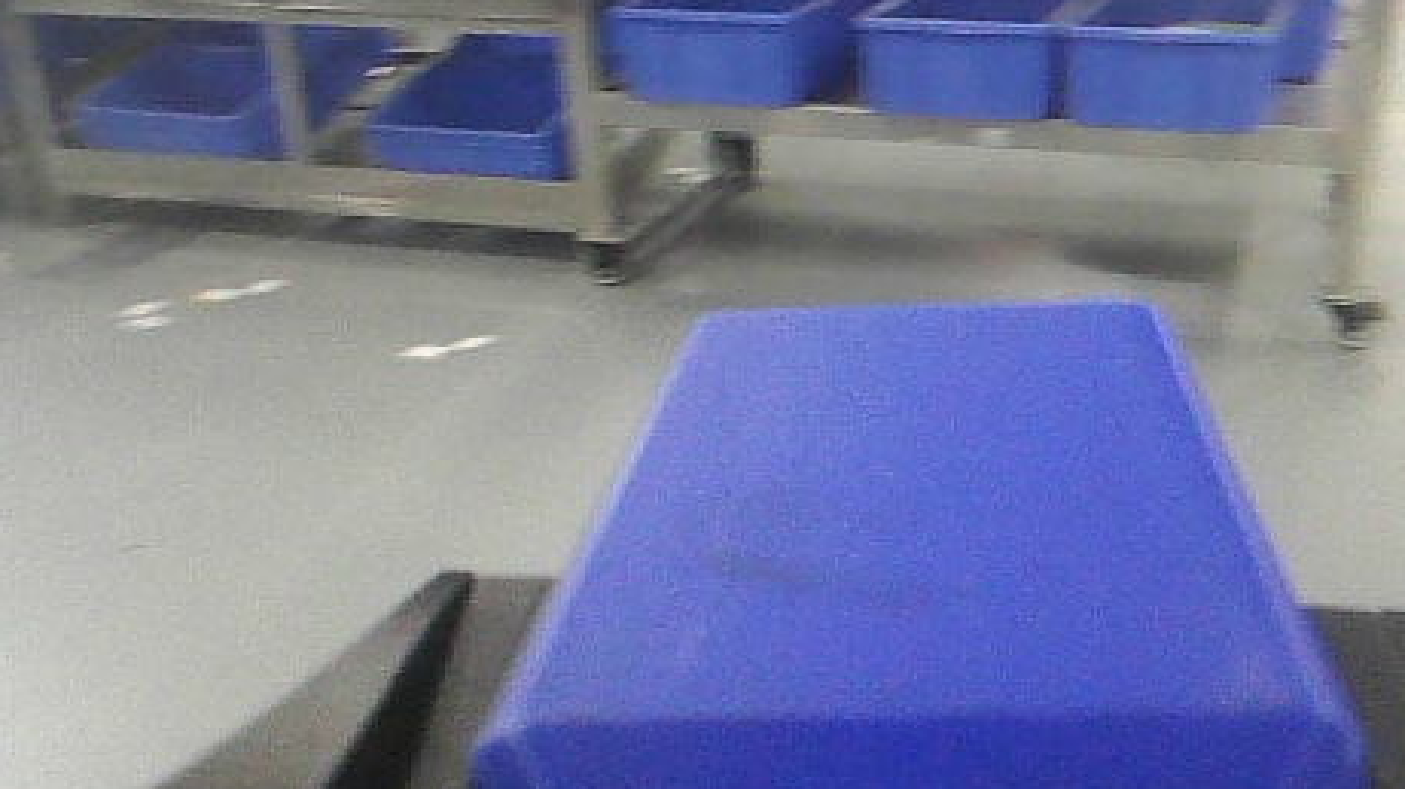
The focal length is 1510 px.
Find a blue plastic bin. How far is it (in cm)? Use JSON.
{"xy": [1156, 56], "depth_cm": 234.1}
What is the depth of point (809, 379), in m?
0.118
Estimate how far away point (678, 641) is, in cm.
8.5
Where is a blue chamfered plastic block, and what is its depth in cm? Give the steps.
Location: (921, 738)
Opposite edges: (486, 735), (1357, 735)
Span in the image = 1357 − 486 = 871 px
Real span ≈ 4.5 cm
Depth = focal length × real span ÷ span in the image = 1510 × 4.5 ÷ 871 = 7.8 cm
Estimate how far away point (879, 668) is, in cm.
8.2
